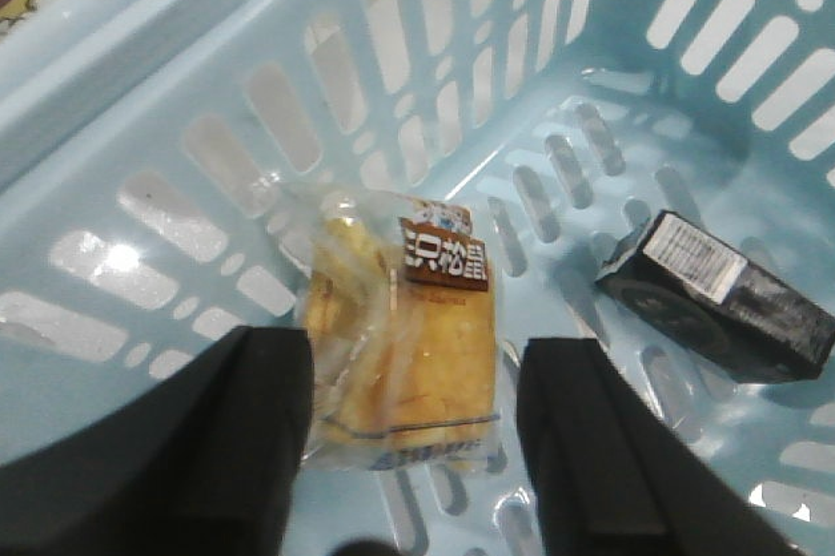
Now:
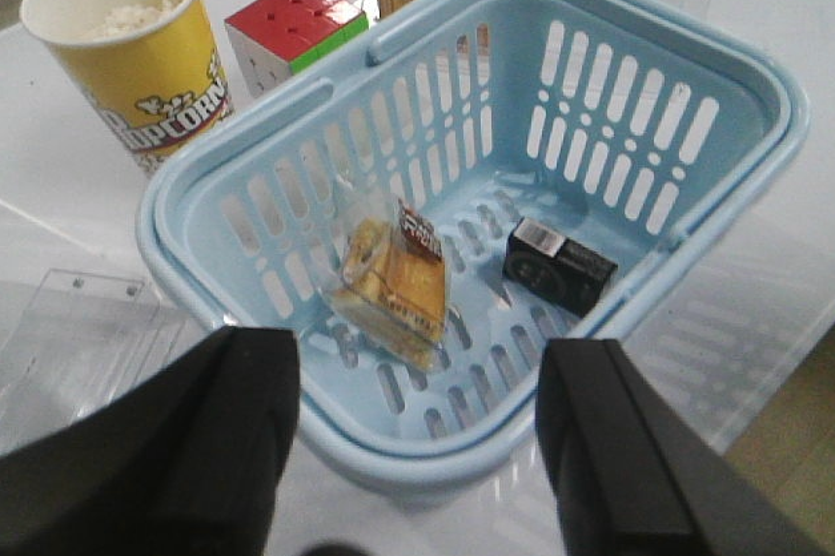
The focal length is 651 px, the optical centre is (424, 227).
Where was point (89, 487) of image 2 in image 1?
on the gripper
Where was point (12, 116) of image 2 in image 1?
out of view
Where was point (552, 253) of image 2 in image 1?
[718, 295]
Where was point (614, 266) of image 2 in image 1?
out of view
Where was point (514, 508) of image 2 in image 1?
out of view
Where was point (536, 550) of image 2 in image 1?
out of view
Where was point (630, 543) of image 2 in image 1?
on the gripper
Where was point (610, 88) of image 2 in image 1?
out of view
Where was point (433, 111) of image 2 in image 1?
out of view
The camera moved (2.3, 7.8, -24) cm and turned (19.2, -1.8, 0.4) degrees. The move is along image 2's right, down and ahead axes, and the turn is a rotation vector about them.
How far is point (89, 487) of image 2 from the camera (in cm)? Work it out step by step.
Match in image 1: it moves with the camera, so can't triangulate
Depth ≈ 6.9 cm
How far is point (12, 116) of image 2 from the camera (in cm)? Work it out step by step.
Match in image 1: out of view, so can't triangulate
Depth ≈ 64.7 cm
